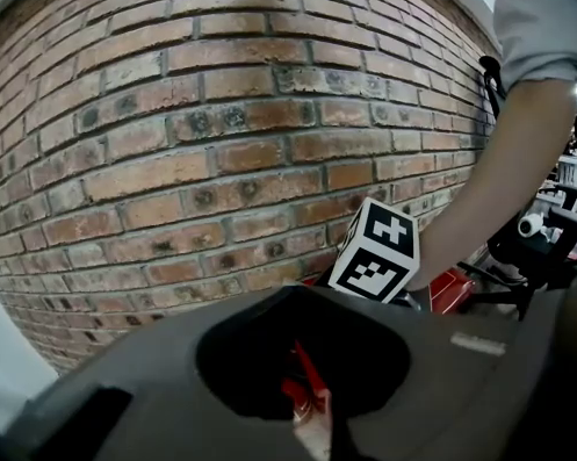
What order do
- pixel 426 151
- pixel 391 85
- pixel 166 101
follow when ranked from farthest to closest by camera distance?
pixel 426 151, pixel 391 85, pixel 166 101

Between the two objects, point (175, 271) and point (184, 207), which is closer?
point (184, 207)

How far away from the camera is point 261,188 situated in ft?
0.938

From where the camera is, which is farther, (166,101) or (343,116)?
(343,116)

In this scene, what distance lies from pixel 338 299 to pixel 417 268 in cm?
10.3

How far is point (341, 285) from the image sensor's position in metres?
0.173

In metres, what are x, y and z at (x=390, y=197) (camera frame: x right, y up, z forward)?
(0.243, 0.072, 0.376)

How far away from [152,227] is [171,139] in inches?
5.86

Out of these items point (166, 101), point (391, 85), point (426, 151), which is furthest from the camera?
point (426, 151)

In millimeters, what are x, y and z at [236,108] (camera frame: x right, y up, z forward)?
(-83, 188, 226)

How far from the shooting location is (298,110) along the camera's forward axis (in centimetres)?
25.2

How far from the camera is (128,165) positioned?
209 millimetres

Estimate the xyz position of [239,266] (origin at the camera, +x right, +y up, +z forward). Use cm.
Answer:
(-9.3, -7.0, 33.0)

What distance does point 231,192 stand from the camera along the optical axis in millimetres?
274

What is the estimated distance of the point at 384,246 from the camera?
0.466 ft

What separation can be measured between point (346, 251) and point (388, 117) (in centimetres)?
33.6

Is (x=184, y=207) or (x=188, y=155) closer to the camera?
(x=188, y=155)

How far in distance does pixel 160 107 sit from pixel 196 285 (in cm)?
32.0

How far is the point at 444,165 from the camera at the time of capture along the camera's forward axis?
1.322ft

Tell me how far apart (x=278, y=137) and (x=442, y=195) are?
1.792ft

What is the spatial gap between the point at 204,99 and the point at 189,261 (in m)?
0.278

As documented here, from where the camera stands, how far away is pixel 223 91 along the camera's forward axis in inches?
8.25

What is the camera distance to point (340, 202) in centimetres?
34.0
